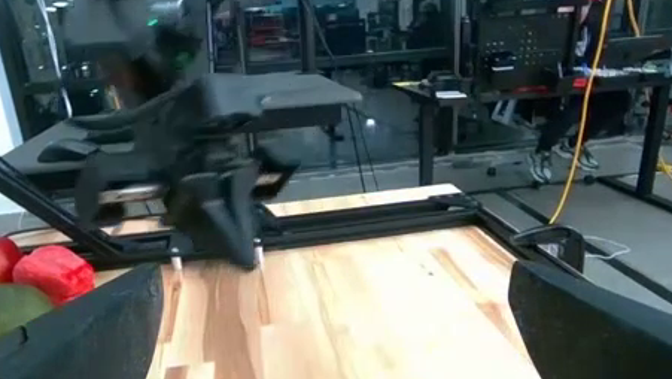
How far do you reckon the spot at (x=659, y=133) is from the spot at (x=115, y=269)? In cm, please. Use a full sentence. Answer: The 3D distance between the spot at (x=659, y=133) and the spot at (x=115, y=269) comes to 327 cm.
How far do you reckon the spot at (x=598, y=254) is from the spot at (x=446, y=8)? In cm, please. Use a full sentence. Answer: The 3D distance between the spot at (x=598, y=254) and the spot at (x=446, y=8) comes to 206 cm.
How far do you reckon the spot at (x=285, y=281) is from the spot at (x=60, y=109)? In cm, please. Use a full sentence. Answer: The 3D distance between the spot at (x=285, y=281) and the spot at (x=60, y=109) comes to 335 cm.
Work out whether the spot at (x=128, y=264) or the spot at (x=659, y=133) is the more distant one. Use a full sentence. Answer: Comparing the spot at (x=659, y=133) and the spot at (x=128, y=264), the more distant object is the spot at (x=659, y=133).
